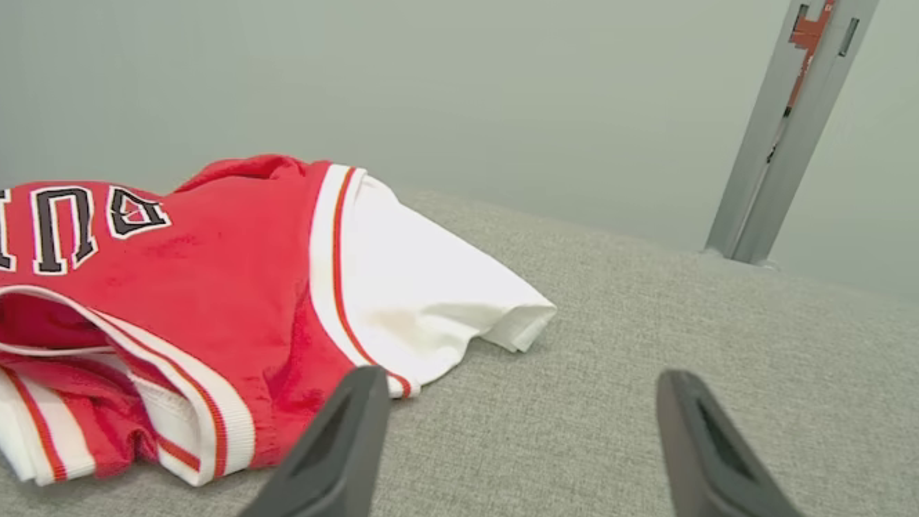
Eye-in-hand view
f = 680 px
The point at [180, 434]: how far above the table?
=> Approx. 1.9 cm.
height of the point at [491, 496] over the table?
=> Approx. 0.0 cm.
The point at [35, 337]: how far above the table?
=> Approx. 3.1 cm.
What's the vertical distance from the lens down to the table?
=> Approx. 19.0 cm.
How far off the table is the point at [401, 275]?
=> Approx. 2.1 cm.
